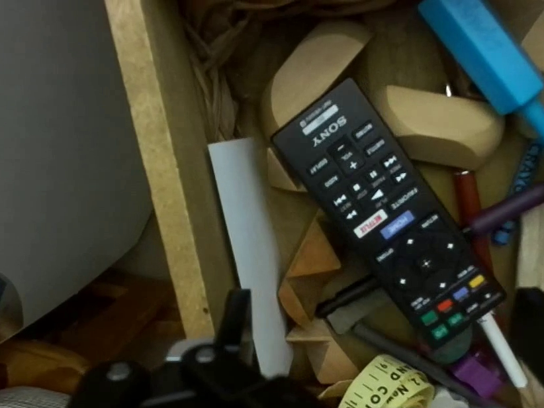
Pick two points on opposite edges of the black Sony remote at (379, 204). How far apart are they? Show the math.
Real size ≈ 12.3 cm
Opposite edges: (307, 107), (470, 326)
Size in pixels = √((470 - 307)² + (326 - 107)²) = 273 px
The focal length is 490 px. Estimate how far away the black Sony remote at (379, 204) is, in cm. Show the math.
Depth = focal length × real size / size in pixels = 490 × 12.3 / 273 = 22.1 cm
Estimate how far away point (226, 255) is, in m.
0.20
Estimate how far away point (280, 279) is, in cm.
27.0
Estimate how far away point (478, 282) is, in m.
0.22
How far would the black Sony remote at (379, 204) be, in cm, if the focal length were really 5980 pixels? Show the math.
Depth = focal length × real size / size in pixels = 5980 × 12.3 / 273 = 269.4 cm
